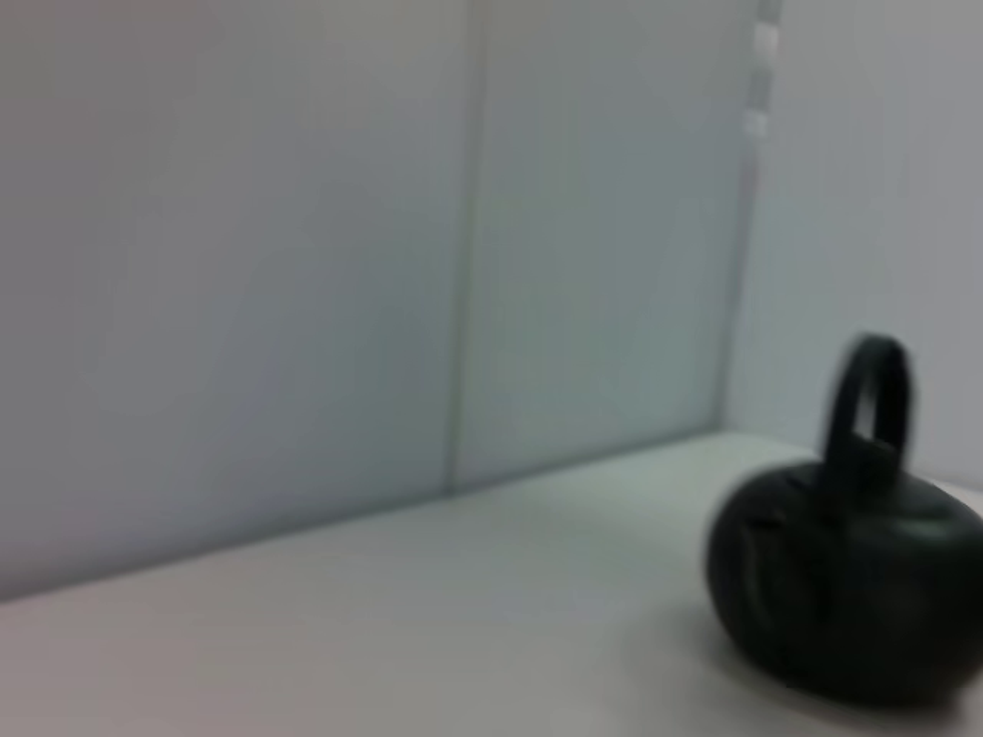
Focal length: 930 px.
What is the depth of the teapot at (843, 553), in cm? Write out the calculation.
True size ≈ 14.7 cm
Edges: (843, 364), (843, 702)
Apparent size = 702 - 364 = 338 px
Depth = focal length · true size / apparent size = 930 · 14.7 / 338 = 40.4 cm
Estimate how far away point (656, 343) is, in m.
0.831
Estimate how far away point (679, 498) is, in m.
0.700
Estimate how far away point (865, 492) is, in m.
0.419
